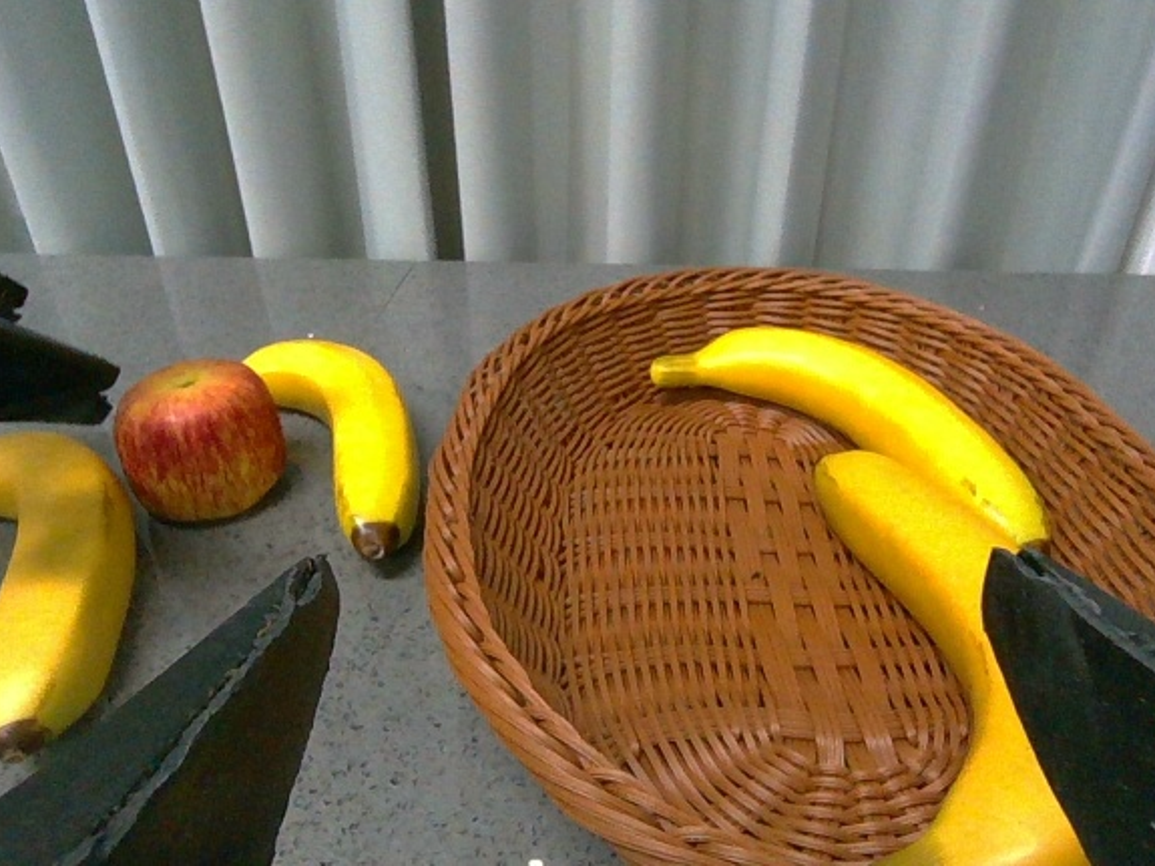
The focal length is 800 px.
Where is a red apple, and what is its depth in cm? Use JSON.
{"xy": [197, 424], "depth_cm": 33.4}
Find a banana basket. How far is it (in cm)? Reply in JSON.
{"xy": [661, 629], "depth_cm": 28.5}
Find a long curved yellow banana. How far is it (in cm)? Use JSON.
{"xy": [55, 623], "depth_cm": 25.9}
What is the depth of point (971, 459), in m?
0.32
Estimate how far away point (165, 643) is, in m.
0.29
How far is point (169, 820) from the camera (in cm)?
6.5
